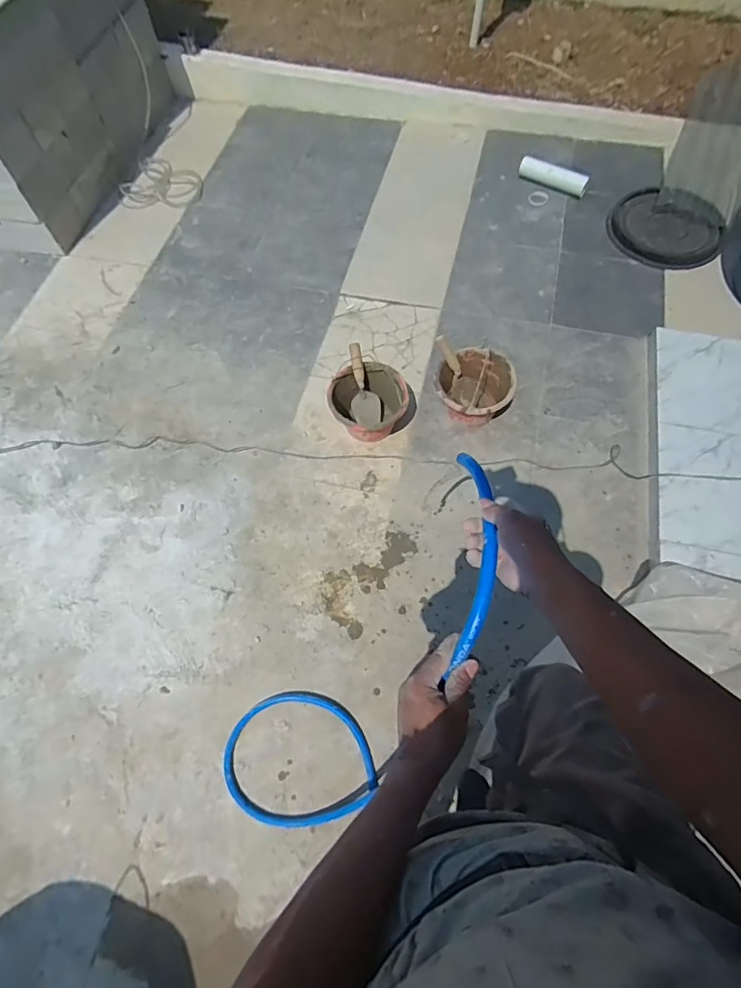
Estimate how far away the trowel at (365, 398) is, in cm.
159.1
